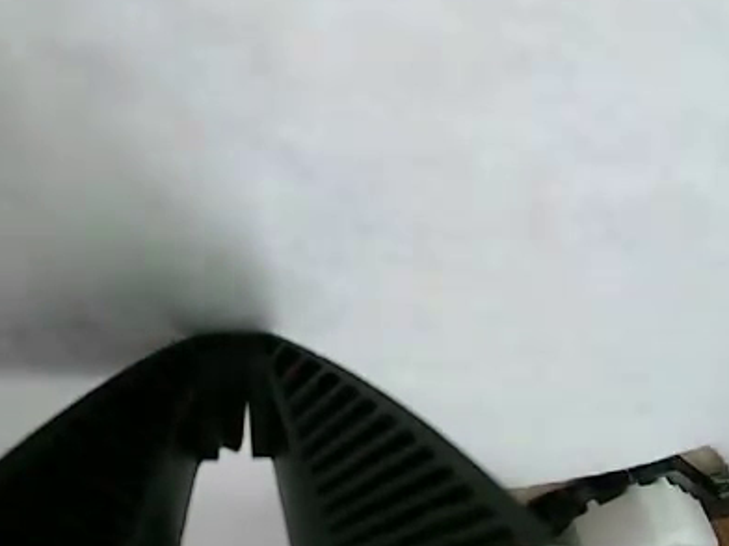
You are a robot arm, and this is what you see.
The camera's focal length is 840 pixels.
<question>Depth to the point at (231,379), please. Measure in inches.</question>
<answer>About 4.8 inches.</answer>
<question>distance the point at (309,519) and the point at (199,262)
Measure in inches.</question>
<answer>About 1.9 inches.</answer>
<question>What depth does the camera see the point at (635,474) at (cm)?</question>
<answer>About 24.5 centimetres.</answer>
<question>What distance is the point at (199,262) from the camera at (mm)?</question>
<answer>About 127 millimetres.</answer>
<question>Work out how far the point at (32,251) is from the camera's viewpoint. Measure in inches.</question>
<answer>About 4.5 inches.</answer>
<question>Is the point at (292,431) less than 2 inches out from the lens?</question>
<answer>Nope.</answer>
